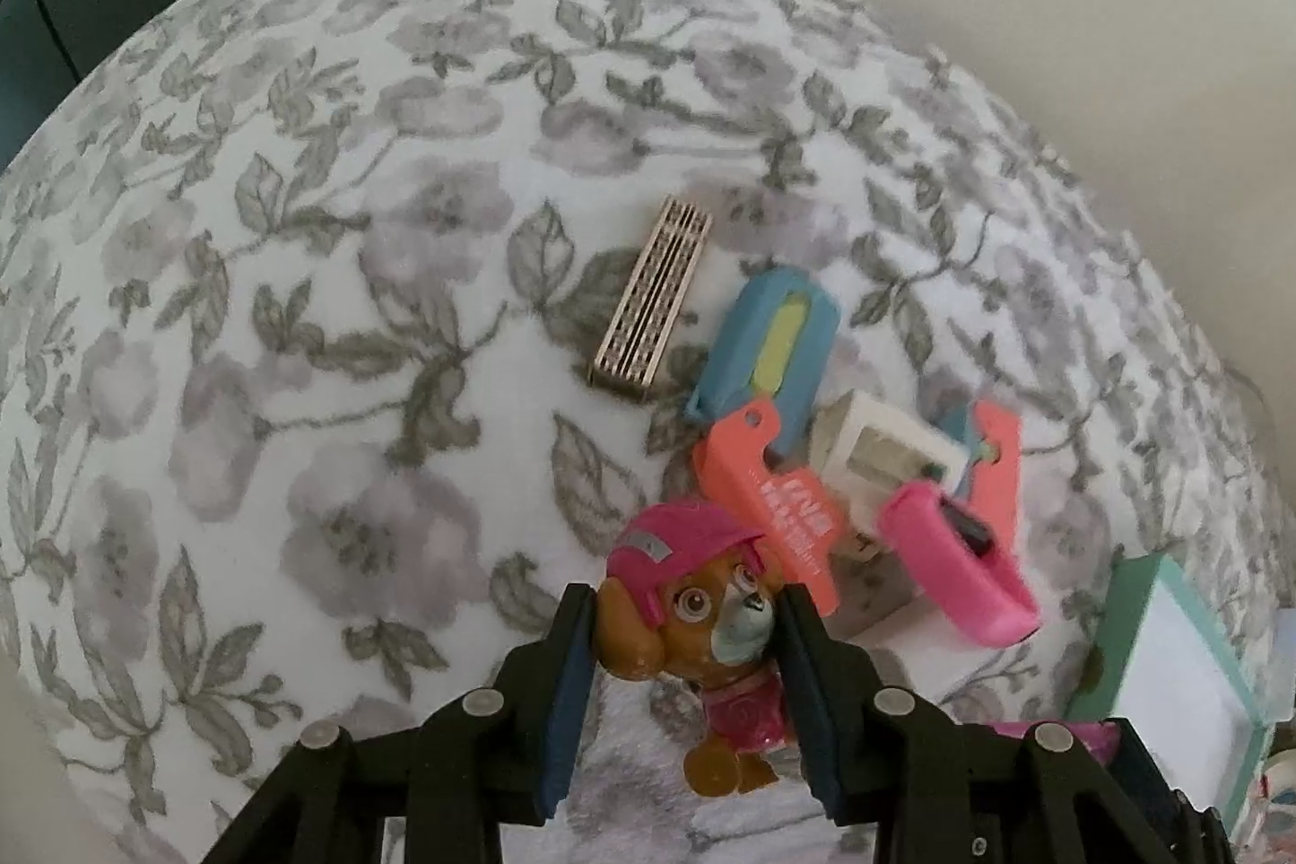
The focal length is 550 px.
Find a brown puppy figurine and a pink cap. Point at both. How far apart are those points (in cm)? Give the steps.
Brown puppy figurine: pixel (685, 597), depth: about 10.1 cm
Pink cap: pixel (671, 540), depth: about 10.5 cm
Offset in the image plane: about 1.0 cm
Depth offset = 10.5 - 10.1 = 0.4 cm
Distance = sqrt(offset in the image plane^2 + depth offset^2) = sqrt(1.0^2 + 0.4^2) = 1.1 cm
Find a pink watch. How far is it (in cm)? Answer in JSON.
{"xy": [950, 553], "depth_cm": 13.4}
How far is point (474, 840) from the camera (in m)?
0.05
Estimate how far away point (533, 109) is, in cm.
21.0
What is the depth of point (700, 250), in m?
0.19
